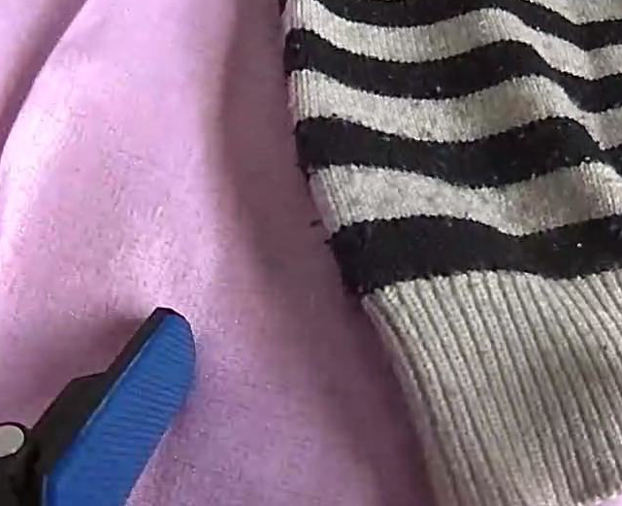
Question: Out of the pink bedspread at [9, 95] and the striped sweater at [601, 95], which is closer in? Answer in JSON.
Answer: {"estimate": "pink bedspread"}

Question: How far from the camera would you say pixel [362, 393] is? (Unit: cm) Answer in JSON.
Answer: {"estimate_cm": 12}

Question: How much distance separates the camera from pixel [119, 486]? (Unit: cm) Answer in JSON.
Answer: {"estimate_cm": 9}

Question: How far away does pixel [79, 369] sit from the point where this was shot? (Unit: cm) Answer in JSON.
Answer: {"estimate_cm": 12}

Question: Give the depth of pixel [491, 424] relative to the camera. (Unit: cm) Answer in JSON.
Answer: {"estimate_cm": 11}

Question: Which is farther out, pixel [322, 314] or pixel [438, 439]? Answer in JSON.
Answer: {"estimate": "pixel [322, 314]"}

